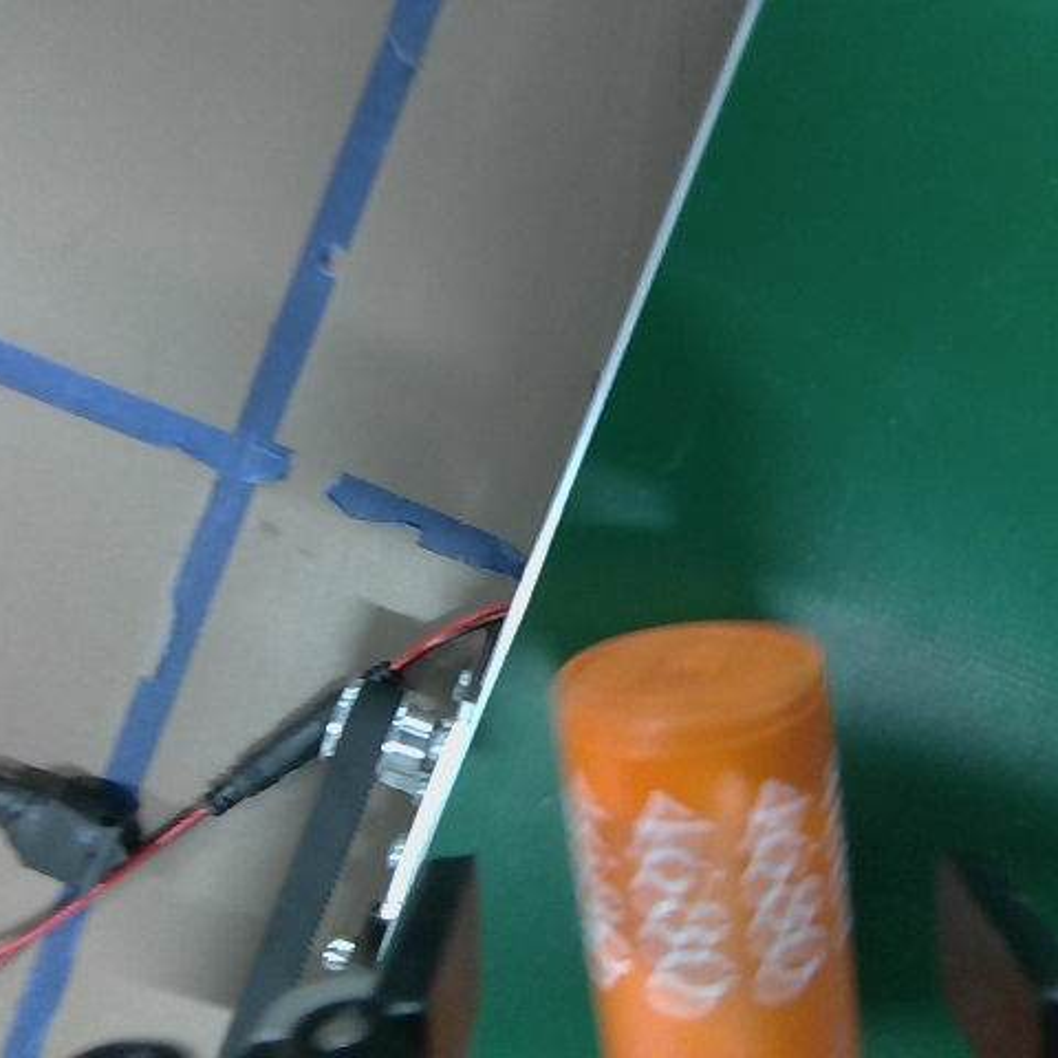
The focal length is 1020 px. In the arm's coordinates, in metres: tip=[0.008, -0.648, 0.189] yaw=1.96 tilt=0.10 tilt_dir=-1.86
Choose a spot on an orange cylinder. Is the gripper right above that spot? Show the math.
Orange cylinder: pixel (708, 838)
Where the gripper would land: (702, 896)
Gap right in the picture ≈ 0.001 m
Gap up in the picture ≈ 0.009 m
Picture right, in the arm's axes = (cos(yaw), sin(yaw)) = (cos(1.96), sin(1.96)) = (-0.379, 0.925)
Picture up, in the arm's axes = (-sin(yaw), cos(yaw)) = (-0.925, -0.379)
Move = gap right × picture right + gap up × picture up = 0.001 × (-0.379, 0.925) + 0.009 × (-0.925, -0.379) = (-0.009, -0.002) m
Target = tip + move = (0.008, -0.648) + (-0.009, -0.002) = (-0.001, -0.650) m
Distance to move = √((-0.009)² + (-0.002)²) = 0.009 m
Lined up (within 0.02 m)? 0.009 < 0.02, so yes
